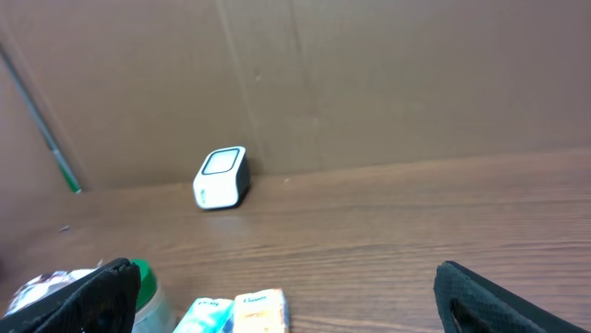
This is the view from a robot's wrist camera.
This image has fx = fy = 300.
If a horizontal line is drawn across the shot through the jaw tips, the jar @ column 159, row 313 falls below it.
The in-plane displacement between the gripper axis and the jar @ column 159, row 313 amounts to 143 millimeters left and 203 millimeters down.
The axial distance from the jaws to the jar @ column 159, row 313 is 150 millimeters.
